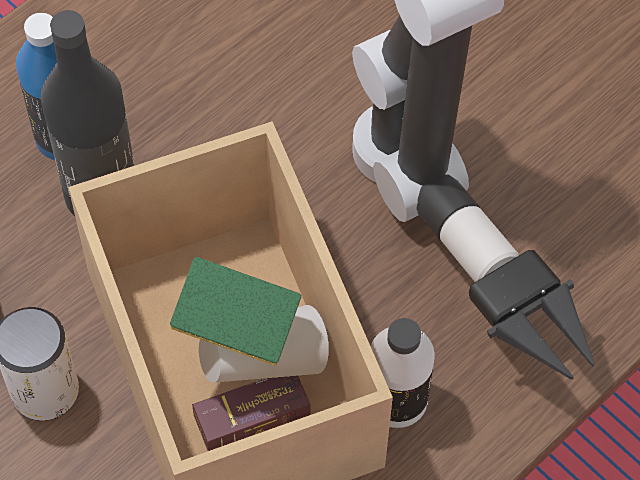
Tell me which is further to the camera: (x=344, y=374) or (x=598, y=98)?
(x=598, y=98)

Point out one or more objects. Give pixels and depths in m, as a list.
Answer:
- sponge [235,311]: 1.635 m
- box [250,410]: 1.713 m

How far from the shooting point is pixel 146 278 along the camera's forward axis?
181.0 cm

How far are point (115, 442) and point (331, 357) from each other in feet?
0.729

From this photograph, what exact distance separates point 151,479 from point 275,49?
50.0 centimetres

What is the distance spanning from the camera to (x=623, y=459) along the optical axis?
2.616 m

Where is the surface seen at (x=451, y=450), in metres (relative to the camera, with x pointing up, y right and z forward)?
(-0.201, 0.126, 1.730)

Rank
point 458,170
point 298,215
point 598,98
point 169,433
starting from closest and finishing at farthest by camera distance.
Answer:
point 169,433
point 298,215
point 458,170
point 598,98

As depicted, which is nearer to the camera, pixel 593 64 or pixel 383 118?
pixel 383 118

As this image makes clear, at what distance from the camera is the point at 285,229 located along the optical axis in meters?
1.768

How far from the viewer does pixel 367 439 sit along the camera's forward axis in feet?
5.375

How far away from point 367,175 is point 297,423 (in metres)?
0.382

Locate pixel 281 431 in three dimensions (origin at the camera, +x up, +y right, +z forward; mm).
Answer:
(-164, -33, 1556)

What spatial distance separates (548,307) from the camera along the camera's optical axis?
1693 mm

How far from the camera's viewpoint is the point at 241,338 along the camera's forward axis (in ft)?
5.351

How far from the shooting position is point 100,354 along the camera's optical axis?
1.774 m

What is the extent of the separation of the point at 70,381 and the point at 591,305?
20.42 inches

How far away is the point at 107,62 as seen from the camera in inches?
76.13
